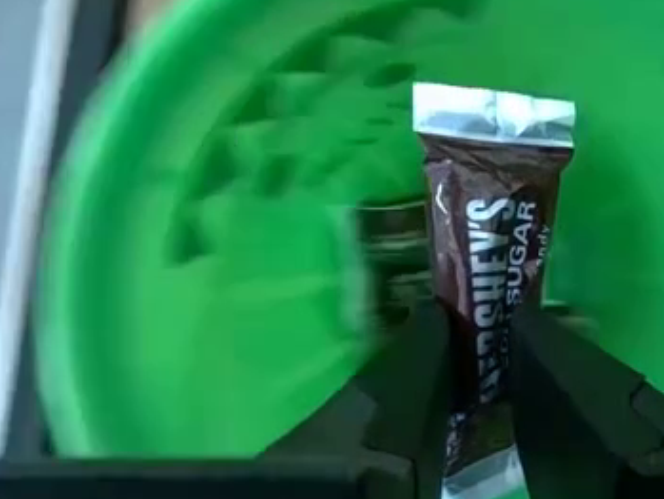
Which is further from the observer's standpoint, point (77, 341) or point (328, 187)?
point (328, 187)

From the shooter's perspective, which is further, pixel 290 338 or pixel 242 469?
pixel 290 338

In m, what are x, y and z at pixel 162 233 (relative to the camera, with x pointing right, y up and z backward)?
(-0.040, 0.004, -0.156)

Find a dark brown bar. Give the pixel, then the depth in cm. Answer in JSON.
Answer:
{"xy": [489, 282], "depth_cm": 10.2}

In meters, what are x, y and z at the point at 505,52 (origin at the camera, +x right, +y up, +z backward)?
(0.046, 0.053, -0.158)

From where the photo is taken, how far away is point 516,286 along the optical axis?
0.103 m

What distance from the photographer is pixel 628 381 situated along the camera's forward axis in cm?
7.1

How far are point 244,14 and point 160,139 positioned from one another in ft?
0.111

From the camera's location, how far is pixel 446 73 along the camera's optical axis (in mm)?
177

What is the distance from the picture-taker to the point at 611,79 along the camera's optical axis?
14.3 cm

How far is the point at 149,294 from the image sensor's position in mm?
155

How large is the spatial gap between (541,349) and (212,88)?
0.097 metres

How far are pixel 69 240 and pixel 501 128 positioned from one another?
92 mm

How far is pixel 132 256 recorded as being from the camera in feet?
0.489

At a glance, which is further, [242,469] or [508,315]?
[508,315]

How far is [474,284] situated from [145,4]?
0.237 metres

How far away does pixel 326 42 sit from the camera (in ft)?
0.497

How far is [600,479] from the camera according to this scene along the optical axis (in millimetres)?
61
